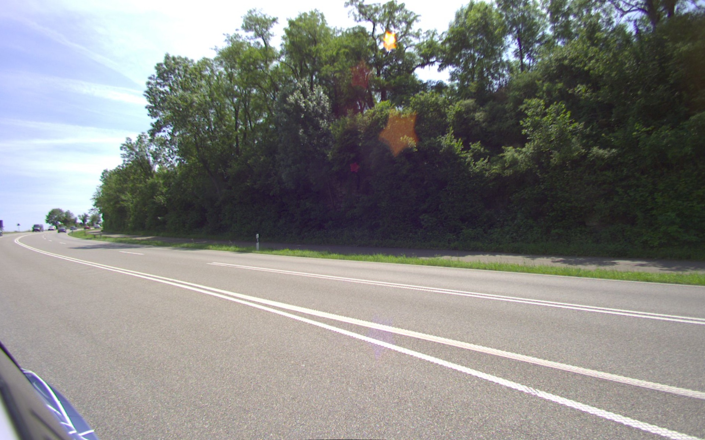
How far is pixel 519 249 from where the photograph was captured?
57.2 ft

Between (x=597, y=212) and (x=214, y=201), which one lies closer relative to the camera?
(x=597, y=212)

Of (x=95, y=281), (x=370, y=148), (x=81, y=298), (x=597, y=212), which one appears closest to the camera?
(x=81, y=298)

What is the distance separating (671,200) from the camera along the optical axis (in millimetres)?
14490

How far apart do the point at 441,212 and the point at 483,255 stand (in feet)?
21.1

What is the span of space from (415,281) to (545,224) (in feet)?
38.2

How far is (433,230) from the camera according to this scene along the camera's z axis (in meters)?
21.5

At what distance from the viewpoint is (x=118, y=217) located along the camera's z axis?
258 ft

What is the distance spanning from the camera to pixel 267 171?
1233 inches

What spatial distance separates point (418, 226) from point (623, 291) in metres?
15.7

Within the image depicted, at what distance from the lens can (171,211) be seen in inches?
1960

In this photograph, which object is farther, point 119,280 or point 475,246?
point 475,246

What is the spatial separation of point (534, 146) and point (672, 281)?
11.2 metres

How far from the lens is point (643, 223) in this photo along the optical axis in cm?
1501

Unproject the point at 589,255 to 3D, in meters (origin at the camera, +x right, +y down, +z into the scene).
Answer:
(10.37, 1.51, 15.65)

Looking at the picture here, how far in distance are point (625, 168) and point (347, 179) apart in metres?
15.5

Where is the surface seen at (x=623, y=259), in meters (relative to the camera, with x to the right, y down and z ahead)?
(11.02, 1.57, 14.59)

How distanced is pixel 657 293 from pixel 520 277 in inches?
121

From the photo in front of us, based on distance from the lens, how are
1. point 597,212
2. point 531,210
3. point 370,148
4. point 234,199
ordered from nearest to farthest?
point 597,212 → point 531,210 → point 370,148 → point 234,199

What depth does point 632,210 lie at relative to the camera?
15.5m

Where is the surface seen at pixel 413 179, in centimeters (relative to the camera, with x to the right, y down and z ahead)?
(402, -236, 2229)

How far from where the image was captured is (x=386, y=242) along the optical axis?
75.5 ft
